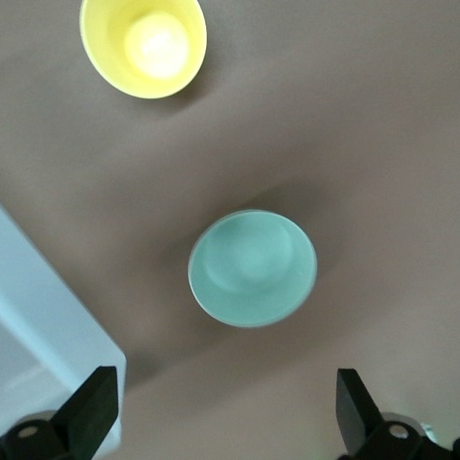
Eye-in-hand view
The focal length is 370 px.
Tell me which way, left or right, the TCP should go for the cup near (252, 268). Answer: Right, that's it.
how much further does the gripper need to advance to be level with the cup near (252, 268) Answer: 20.2 cm.
